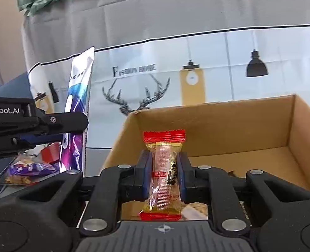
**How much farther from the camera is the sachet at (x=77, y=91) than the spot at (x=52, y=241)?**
178mm.

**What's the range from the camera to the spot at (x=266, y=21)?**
507mm.

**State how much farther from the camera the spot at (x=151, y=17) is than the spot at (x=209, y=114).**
204mm.

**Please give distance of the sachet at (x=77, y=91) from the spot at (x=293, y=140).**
345mm.

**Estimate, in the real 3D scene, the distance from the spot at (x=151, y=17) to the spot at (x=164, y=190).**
552mm.

